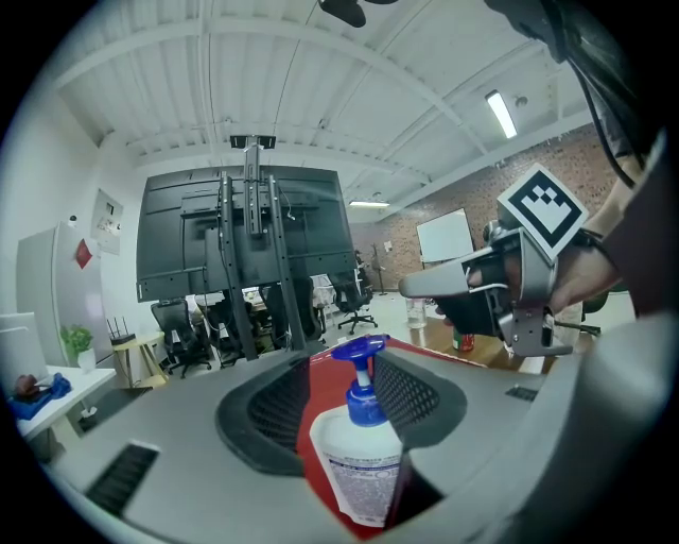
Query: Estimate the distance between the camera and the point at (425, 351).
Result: ~0.40 metres
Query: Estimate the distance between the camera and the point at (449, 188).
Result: ~3.77 metres
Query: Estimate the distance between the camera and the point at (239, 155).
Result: ~2.17 metres
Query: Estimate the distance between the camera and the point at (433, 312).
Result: ~2.96 metres
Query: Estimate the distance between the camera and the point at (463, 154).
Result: ~2.95 metres
